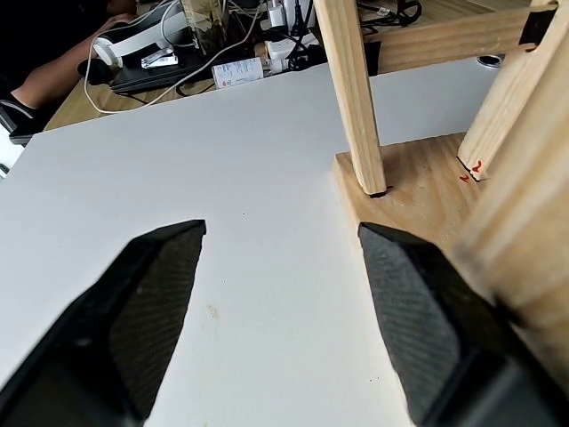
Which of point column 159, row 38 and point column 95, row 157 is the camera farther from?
Point column 159, row 38
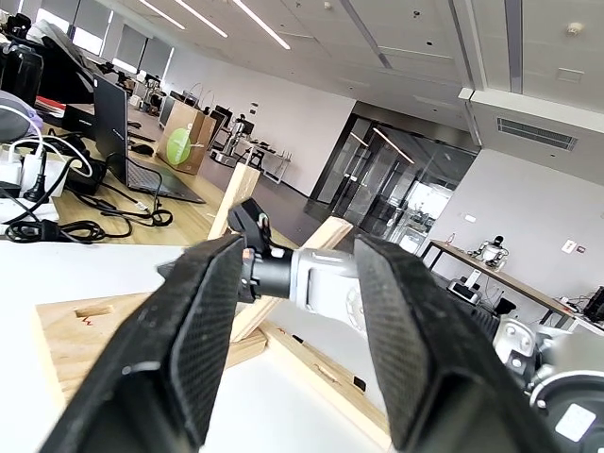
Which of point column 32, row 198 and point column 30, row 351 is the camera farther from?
Point column 32, row 198
